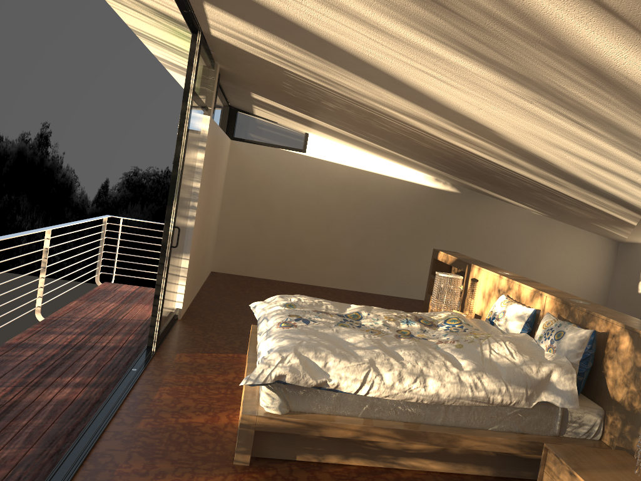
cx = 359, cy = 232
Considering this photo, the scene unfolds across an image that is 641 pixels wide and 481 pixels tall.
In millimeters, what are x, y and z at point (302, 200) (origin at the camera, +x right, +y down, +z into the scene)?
(-869, -488, 8410)

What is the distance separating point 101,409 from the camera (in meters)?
3.17

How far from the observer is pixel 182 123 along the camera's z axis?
428 cm

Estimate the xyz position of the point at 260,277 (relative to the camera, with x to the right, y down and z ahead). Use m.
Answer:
(-1.50, 0.69, 8.41)

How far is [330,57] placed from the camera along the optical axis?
12.1 feet

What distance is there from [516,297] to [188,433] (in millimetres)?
2779

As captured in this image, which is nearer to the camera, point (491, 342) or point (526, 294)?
point (491, 342)

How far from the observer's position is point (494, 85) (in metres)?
3.13

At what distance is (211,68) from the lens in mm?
5037

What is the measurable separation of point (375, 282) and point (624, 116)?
238 inches

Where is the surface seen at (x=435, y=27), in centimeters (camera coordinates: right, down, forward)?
(36, -95, 257)

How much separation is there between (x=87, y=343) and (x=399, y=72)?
10.1 ft

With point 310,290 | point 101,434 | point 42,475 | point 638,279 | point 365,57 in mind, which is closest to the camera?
point 42,475

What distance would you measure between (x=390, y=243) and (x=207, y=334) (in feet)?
13.8

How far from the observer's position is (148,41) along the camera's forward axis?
5.37 meters

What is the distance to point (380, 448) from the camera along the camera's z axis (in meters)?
3.03

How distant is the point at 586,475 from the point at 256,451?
5.36 ft

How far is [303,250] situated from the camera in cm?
848

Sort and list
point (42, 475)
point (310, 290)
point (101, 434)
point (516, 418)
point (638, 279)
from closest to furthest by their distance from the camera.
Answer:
1. point (42, 475)
2. point (101, 434)
3. point (516, 418)
4. point (310, 290)
5. point (638, 279)

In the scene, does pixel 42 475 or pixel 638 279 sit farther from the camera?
pixel 638 279

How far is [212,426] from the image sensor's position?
321 cm

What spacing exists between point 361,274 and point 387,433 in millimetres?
5735

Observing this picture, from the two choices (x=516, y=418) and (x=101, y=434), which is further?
(x=516, y=418)
